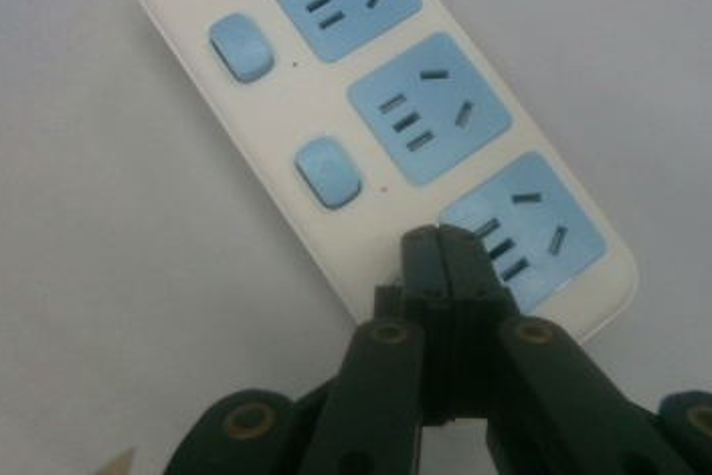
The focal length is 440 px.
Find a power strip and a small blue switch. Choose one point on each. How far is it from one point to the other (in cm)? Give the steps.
Power strip: pixel (387, 136), depth: about 11.5 cm
Small blue switch: pixel (239, 43), depth: about 11.5 cm
Gap across the image: about 4.6 cm
Depth gap = 11.5 - 11.5 = 0.0 cm
Distance = sqrt(gap across the image^2 + depth gap^2) = sqrt(4.6^2 + 0.0^2) = 4.6 cm
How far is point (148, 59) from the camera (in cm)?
14.3
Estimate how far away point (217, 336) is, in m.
0.133
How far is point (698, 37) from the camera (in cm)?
15.9
